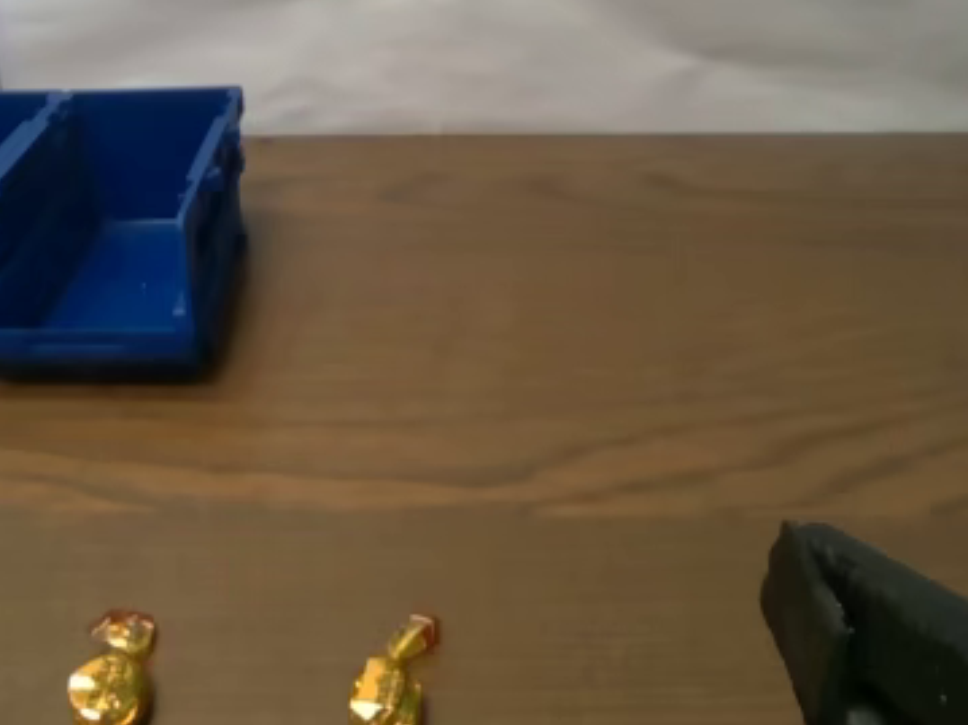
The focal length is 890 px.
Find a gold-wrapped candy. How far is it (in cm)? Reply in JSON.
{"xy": [109, 685], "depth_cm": 26.0}
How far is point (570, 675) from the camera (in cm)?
26.5
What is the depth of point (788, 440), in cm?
35.0
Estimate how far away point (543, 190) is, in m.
0.541
